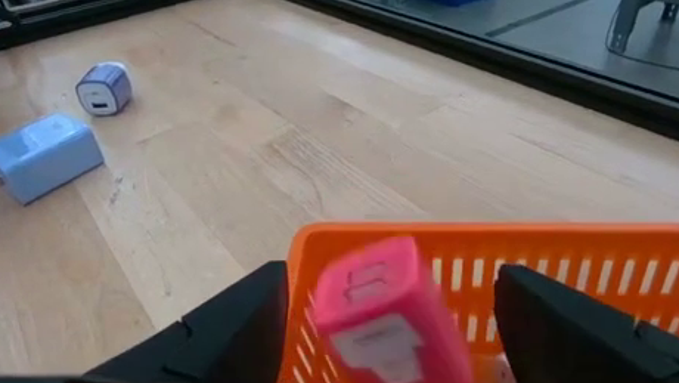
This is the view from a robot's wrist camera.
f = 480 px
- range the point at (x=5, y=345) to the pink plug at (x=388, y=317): 0.18 meters
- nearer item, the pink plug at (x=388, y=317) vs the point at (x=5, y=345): the pink plug at (x=388, y=317)
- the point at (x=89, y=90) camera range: 0.36 meters
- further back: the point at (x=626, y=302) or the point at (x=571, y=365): the point at (x=626, y=302)
